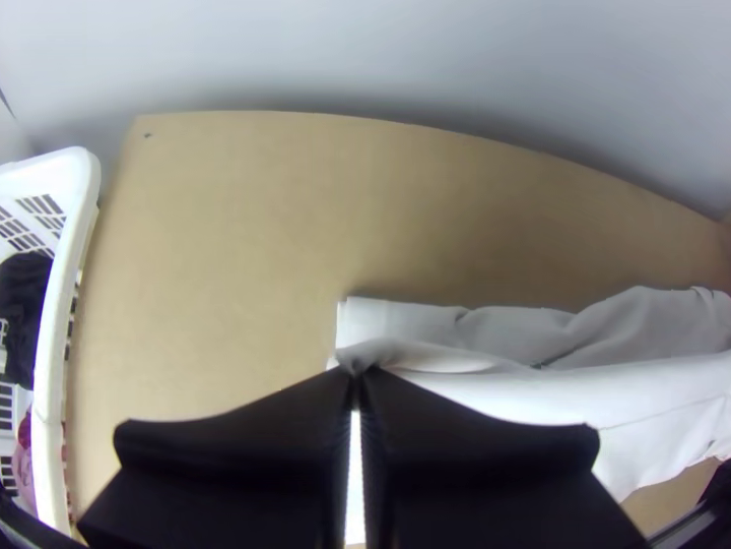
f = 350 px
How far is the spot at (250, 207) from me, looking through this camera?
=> 24.9 cm
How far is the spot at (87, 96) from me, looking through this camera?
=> 33.2 cm
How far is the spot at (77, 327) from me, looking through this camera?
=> 19.5 cm
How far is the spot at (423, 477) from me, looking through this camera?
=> 3.9 cm
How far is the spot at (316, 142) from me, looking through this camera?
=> 27.9 cm
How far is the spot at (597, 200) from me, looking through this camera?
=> 32.2 cm
